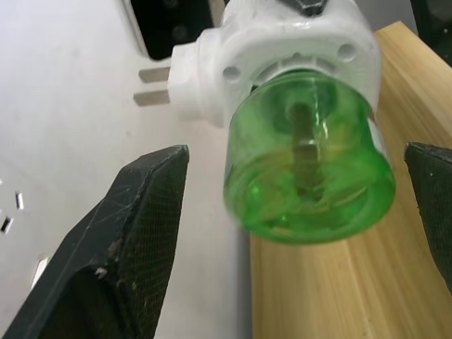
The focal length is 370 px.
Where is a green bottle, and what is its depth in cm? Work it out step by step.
Location: (309, 179)
Edge pixels: (273, 80), (327, 242)
Size in the image = √((327 - 273)² + (242 - 80)²) = 171 px
Real size ≈ 4.6 cm
Distance = focal length × real size / size in the image = 370 × 4.6 / 171 = 10.0 cm
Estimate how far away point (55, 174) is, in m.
0.249
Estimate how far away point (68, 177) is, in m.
0.259
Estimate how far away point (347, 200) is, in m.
0.094
